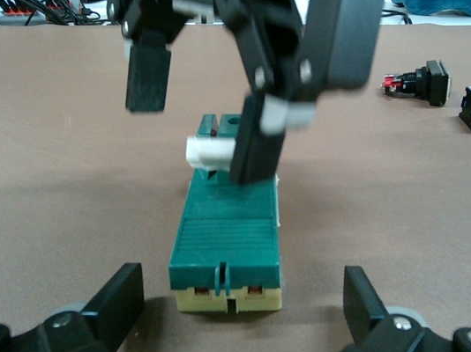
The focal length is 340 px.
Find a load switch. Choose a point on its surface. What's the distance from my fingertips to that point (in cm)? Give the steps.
Where the fingertips would meet: at (243, 285), depth ~ 16.4 cm
Load switch: at (228, 235), depth ~ 14.0 cm
Forward = object depth - fingertip depth = 14.0 - 16.4 = -2.4 cm
Right of the fingertips ~ -0.5 cm
Down from the fingertips ~ -3.0 cm
Distance = sqrt(forward**2 + right**2 + down**2) = sqrt((-2.4)**2 + (-0.5)**2 + (-3.0)**2) = 3.9 cm
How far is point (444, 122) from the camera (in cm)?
30.7
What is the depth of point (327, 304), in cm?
14.8
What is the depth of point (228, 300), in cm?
14.5
